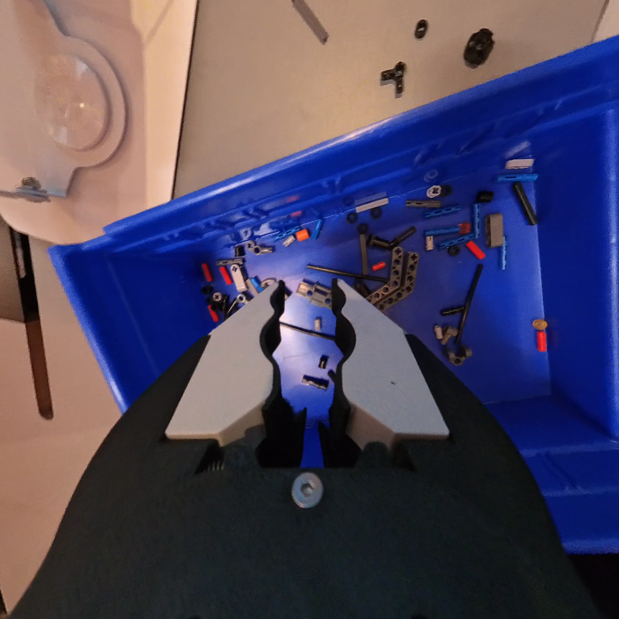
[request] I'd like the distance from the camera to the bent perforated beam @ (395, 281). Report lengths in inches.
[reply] 8.1 in
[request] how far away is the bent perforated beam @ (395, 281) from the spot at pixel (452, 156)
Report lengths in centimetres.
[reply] 9.0 cm
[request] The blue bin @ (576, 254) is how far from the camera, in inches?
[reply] 6.3 in
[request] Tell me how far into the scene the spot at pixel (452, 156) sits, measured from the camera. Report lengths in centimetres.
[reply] 14.0 cm
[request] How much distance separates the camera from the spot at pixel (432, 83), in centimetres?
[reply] 17.3 cm
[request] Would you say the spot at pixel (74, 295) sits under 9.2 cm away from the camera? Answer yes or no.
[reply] no
